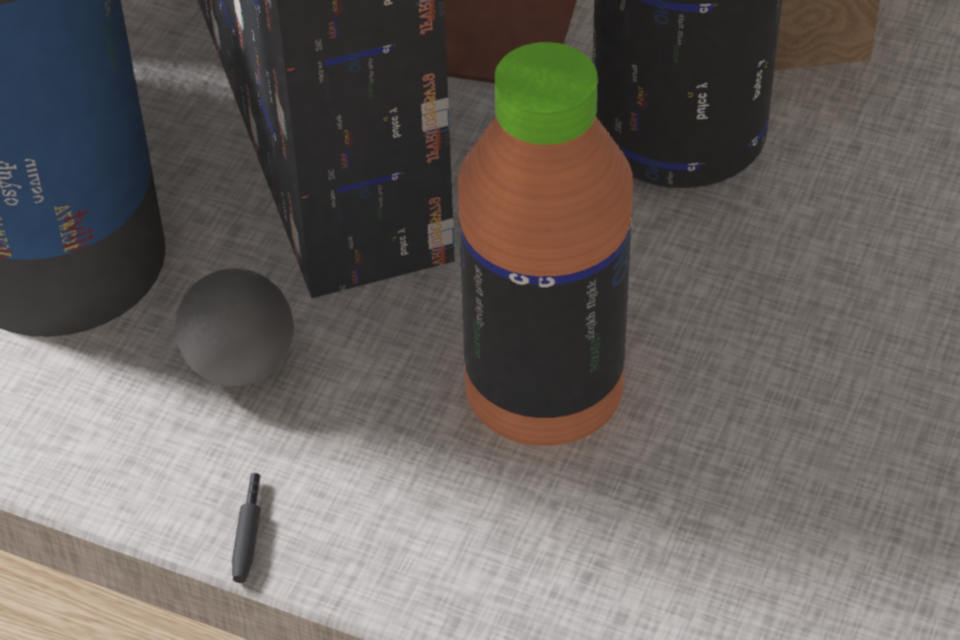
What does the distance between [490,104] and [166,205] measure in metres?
0.130

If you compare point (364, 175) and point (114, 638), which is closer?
point (364, 175)

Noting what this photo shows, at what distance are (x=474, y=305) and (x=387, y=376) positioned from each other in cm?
6.8

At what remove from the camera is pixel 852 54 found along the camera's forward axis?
0.847m

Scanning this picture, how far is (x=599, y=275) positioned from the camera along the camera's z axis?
0.675m

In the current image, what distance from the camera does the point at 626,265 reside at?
0.690m

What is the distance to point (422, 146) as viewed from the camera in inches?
29.02

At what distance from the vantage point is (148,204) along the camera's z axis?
760 millimetres

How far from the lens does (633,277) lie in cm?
77.9

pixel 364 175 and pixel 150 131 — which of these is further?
pixel 150 131

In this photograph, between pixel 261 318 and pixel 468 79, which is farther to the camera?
pixel 468 79

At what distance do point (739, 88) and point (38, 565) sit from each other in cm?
101.9

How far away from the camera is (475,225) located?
0.666 meters

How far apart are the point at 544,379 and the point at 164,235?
0.562 feet

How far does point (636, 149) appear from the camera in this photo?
795 mm

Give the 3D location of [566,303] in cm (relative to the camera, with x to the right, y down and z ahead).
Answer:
(2.7, -0.5, 67.7)

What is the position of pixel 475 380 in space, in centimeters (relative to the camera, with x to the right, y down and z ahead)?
(-0.1, 2.0, 72.5)
